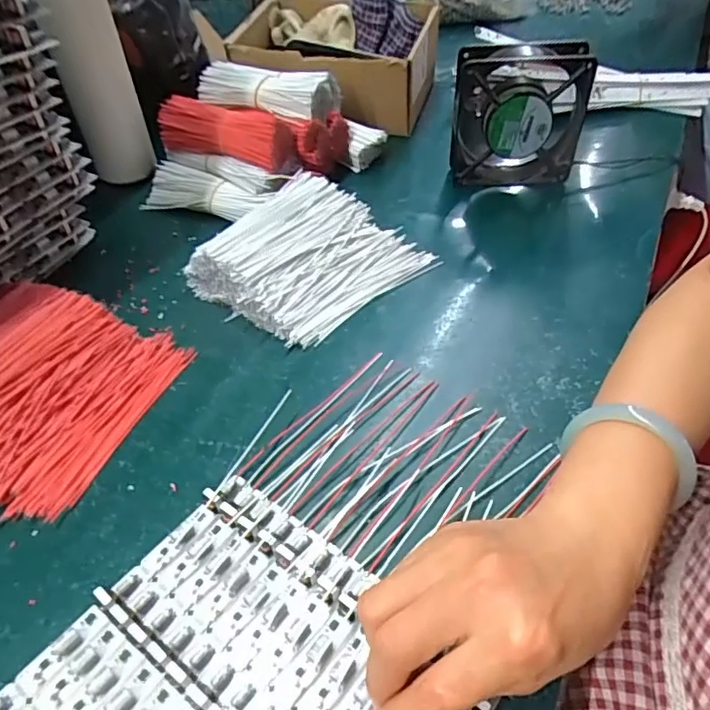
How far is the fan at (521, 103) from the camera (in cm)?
53.4
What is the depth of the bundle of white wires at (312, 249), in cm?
46.9
